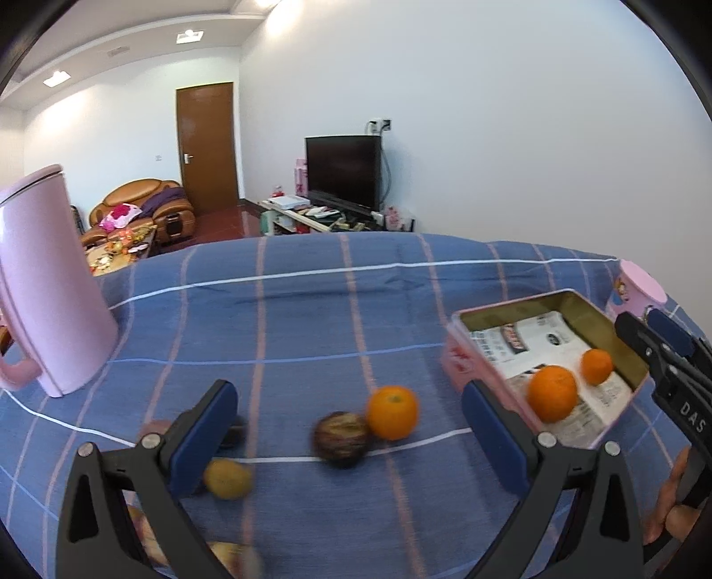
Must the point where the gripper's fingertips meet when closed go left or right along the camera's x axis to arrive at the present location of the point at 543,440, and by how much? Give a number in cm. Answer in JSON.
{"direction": "right", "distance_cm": 5.9}

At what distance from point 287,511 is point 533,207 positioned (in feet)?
4.03

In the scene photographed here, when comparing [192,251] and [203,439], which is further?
[192,251]

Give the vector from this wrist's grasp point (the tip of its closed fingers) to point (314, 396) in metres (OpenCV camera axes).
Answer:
(-0.025, 0.033, 0.064)

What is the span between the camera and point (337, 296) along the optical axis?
0.866 feet

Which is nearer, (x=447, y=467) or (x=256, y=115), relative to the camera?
(x=447, y=467)

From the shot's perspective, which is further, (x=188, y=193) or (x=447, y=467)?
(x=188, y=193)

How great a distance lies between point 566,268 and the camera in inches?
11.51

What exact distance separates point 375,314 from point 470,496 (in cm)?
18.1

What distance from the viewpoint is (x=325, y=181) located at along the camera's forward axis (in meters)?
1.75

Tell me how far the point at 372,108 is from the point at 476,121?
0.73 metres

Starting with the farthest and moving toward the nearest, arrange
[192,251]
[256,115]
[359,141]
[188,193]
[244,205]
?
1. [244,205]
2. [188,193]
3. [256,115]
4. [359,141]
5. [192,251]

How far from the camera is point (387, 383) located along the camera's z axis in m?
0.20

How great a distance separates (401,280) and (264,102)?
3.32 metres

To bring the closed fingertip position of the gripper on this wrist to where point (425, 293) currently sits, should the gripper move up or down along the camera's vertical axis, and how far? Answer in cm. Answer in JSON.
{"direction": "up", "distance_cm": 4.6}

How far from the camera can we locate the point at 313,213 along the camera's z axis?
172.2 cm

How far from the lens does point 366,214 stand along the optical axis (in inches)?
58.11

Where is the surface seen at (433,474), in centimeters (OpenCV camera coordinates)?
(5.3, 10.6, 14.0)

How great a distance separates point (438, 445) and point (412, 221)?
1283 millimetres

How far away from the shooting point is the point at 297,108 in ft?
6.45

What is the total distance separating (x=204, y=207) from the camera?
354.6cm

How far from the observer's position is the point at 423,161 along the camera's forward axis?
1.26m

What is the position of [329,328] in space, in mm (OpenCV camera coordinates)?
(-17, 22, 251)

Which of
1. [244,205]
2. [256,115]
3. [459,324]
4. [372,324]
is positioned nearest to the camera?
[459,324]

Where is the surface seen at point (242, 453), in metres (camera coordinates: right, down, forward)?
(-0.070, 0.098, 0.151)

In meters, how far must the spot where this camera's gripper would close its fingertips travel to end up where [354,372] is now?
0.09

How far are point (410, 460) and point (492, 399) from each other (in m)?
0.09
